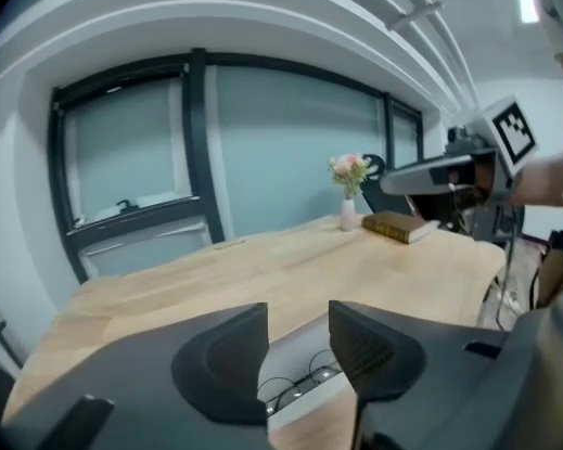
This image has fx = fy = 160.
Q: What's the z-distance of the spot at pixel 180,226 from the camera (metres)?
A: ~0.865 m
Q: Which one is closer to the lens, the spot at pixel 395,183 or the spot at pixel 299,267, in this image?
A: the spot at pixel 395,183
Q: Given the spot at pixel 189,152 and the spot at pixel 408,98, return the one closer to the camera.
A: the spot at pixel 189,152
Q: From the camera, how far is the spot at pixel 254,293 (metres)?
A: ~0.350 m
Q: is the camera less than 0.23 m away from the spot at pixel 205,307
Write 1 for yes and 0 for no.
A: 0
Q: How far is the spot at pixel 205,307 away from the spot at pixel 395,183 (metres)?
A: ~0.404 m
